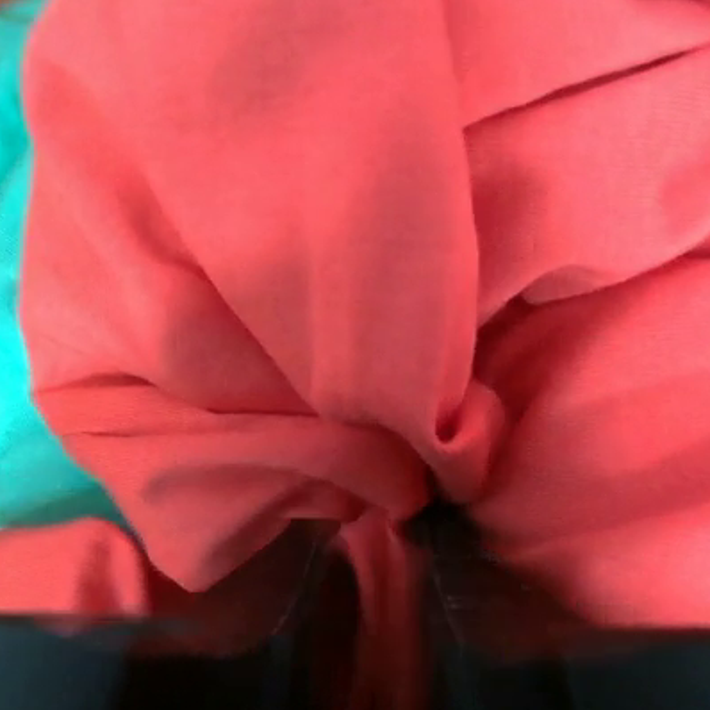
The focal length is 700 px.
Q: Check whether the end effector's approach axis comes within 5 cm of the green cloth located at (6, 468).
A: no
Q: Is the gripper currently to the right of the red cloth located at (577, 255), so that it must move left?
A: no
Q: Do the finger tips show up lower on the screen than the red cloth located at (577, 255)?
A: yes
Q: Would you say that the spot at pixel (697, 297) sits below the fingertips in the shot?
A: no
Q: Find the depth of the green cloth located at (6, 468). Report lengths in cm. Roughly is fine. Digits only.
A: 14
